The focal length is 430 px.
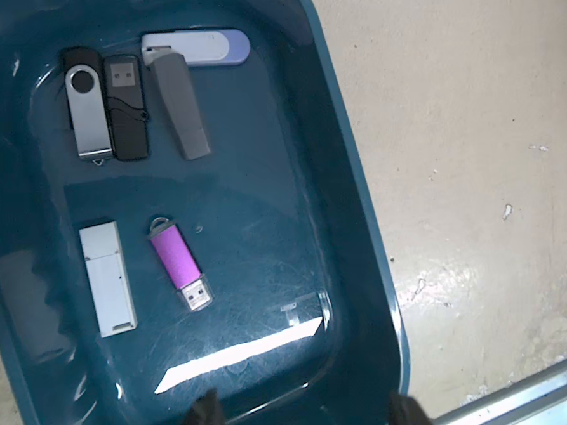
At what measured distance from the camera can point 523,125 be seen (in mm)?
285

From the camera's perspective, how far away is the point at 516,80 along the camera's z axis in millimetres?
282

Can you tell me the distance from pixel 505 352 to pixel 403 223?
0.115m

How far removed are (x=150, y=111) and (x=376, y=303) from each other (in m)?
0.158

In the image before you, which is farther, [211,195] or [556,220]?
[556,220]

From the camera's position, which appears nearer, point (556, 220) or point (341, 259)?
point (341, 259)

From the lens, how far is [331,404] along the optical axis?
0.249 m

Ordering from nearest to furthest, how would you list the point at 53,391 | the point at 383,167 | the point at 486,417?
the point at 53,391
the point at 383,167
the point at 486,417

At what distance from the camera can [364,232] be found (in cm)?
20.7

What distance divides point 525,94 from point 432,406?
209 millimetres

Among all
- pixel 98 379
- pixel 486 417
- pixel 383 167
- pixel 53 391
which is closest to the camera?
pixel 53 391

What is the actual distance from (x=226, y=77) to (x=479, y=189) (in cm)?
18.0

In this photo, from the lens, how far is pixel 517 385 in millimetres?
295

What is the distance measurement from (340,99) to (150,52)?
112 mm

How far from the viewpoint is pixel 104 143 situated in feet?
0.760

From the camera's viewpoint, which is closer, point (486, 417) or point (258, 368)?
point (258, 368)

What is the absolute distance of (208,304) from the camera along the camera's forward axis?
0.254 m

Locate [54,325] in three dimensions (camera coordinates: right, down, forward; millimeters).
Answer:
(-109, 50, 217)

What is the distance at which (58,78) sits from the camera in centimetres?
23.3

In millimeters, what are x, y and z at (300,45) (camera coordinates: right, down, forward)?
(9, -79, 210)

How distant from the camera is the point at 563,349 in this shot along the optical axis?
301 mm

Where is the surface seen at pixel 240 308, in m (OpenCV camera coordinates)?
(-0.025, 0.052, 0.257)
